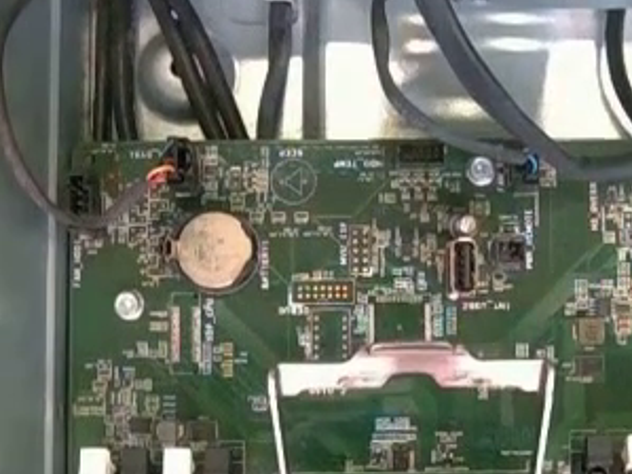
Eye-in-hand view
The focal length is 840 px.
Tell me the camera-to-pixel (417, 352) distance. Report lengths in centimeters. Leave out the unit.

21.5

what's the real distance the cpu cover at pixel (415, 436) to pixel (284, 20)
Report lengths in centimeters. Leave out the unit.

12.4

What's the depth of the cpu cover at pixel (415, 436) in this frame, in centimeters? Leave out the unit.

21.9

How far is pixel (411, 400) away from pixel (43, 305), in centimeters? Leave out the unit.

9.8

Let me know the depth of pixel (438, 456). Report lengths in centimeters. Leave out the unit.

21.7

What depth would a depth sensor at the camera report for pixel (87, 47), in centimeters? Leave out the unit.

24.8

